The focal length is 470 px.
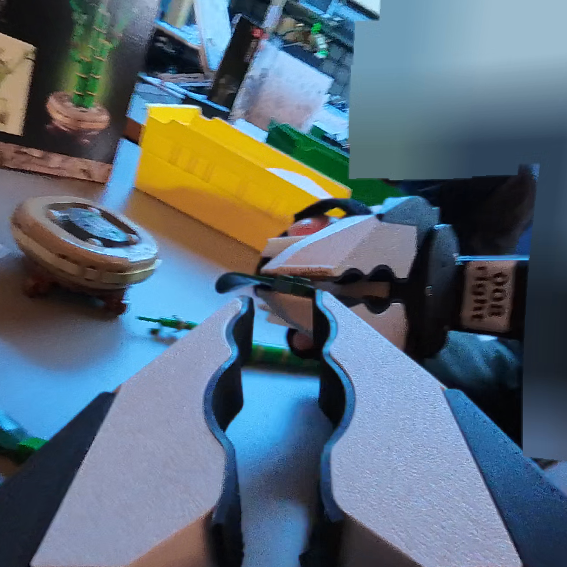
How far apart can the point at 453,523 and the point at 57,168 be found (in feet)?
1.907

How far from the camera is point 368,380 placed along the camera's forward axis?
9.5 centimetres

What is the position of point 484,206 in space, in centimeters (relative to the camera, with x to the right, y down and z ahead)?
(42.8, -14.6, 102.3)

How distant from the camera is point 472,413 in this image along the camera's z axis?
0.285ft

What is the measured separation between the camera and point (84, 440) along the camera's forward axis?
81 millimetres

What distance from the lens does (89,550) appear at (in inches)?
2.44

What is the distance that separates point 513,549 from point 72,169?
1.946 feet

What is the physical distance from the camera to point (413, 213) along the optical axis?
0.762 feet

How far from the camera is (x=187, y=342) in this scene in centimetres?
11.0

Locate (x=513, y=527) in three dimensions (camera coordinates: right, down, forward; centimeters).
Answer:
(3.4, 3.6, 6.4)

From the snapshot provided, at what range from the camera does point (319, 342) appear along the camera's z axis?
0.127 meters

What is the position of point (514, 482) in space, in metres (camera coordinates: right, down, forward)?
(0.037, 0.033, 0.072)

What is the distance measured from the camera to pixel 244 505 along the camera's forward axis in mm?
253

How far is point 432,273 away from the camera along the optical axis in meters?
0.248
